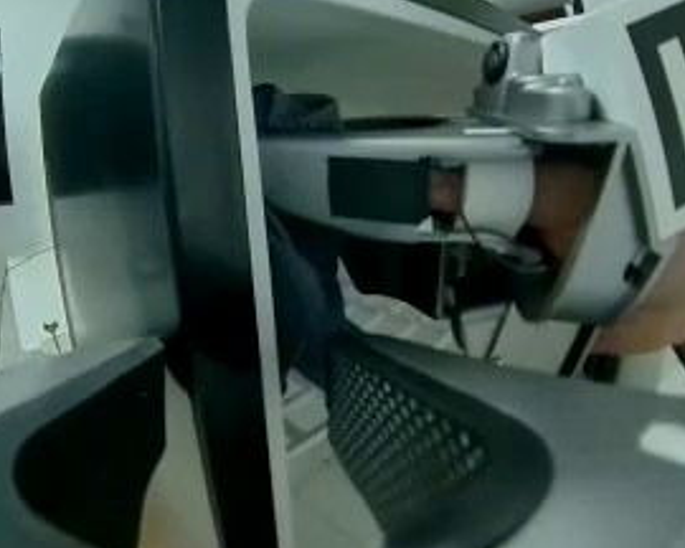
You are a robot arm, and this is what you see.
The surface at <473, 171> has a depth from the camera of 0.113 m.
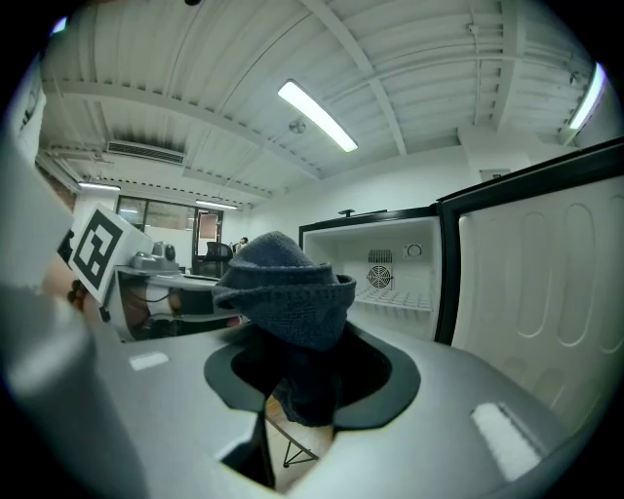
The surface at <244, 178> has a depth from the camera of 3.169 m.
